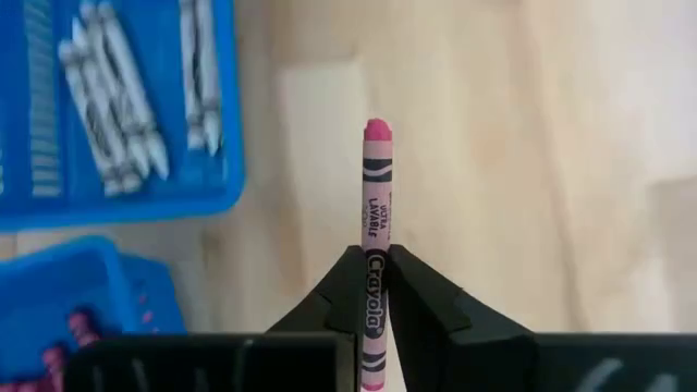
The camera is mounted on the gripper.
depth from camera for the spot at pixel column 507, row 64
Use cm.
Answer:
Approx. 18.1 centimeters.
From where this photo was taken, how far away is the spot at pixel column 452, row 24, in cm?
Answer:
Approx. 18.2 centimeters.
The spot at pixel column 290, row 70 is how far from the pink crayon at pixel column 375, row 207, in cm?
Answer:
Approx. 11.3 centimeters.
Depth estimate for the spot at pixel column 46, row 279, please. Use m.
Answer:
Approx. 0.138 meters.
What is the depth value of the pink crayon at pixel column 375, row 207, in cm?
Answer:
Approx. 9.7 centimeters.
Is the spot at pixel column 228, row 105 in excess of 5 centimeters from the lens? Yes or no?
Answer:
Yes.
